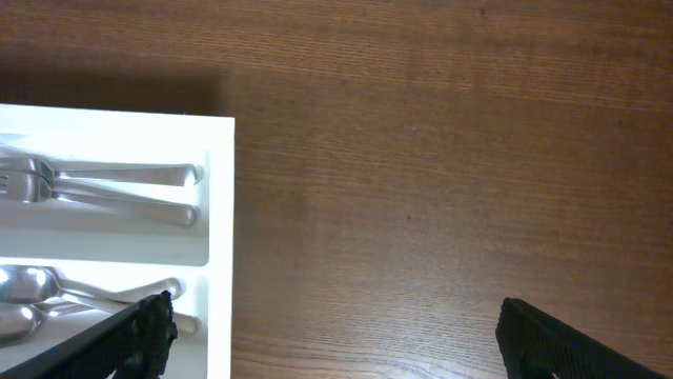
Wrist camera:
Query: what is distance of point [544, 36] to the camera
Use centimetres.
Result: Somewhere near 29.5 centimeters.
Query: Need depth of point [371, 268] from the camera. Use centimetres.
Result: That's 31.4 centimeters.
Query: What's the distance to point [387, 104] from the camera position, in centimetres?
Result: Point [387, 104] sits about 30.1 centimeters away.
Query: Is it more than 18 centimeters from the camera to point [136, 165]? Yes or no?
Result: yes
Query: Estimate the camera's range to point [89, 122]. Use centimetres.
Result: Approximately 25.4 centimeters.
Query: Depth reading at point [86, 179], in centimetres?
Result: 30.3 centimeters from the camera.
